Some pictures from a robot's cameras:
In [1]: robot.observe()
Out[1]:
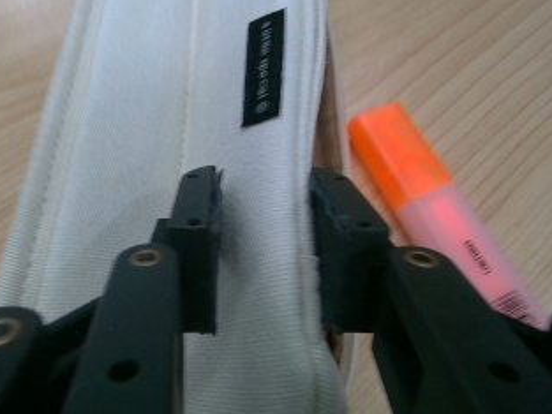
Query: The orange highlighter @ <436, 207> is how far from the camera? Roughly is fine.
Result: Estimated at 15 cm.
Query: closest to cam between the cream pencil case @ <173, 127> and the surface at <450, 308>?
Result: The nearer one is the surface at <450, 308>.
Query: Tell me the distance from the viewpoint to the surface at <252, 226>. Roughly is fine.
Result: I'd say 11 cm.
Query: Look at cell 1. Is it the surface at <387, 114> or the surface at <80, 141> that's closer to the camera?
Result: It's the surface at <80, 141>.
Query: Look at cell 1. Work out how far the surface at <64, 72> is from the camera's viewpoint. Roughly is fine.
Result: The surface at <64, 72> sits about 15 cm away.
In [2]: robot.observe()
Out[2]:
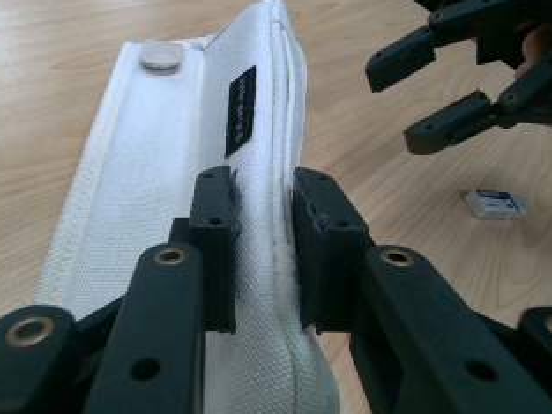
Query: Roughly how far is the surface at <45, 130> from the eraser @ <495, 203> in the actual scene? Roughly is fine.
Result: Estimated: 30 cm.
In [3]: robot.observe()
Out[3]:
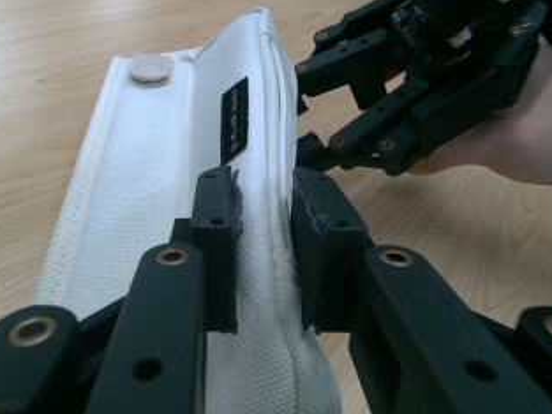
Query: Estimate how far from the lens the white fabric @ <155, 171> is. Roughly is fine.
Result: The camera is 20 cm from the white fabric @ <155, 171>.
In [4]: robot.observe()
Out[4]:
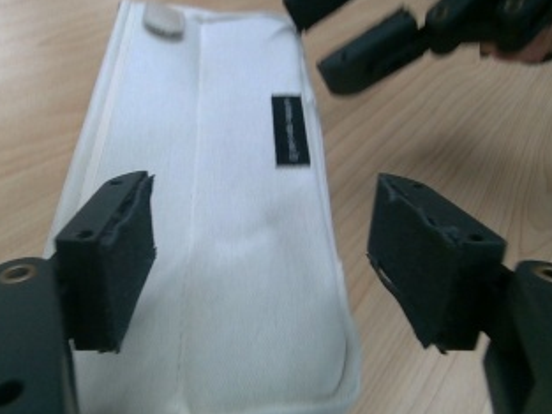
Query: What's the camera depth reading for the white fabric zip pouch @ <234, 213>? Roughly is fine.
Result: Estimated at 13 cm.
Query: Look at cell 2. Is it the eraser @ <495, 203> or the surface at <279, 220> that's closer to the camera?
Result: The surface at <279, 220> is the nearer one.
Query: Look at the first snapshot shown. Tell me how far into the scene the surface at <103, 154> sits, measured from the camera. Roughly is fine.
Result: It's roughly 14 cm from the lens.
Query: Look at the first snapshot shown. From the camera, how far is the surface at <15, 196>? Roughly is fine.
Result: Looks like 14 cm.
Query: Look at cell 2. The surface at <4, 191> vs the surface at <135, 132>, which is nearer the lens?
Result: Going with the surface at <4, 191>.
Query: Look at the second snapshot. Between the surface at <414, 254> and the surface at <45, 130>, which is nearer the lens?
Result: The surface at <414, 254> is nearer the lens.
